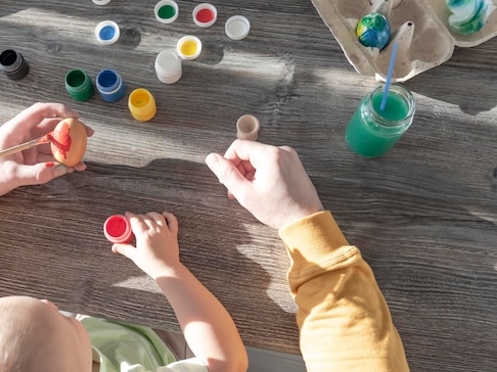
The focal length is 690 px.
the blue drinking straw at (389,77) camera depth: 0.809 m
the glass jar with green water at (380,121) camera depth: 0.817 m
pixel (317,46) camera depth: 0.936 m
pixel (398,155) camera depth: 0.880 m
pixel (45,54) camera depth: 0.979 m
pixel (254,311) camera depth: 0.837 m
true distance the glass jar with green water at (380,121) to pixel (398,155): 0.084 m
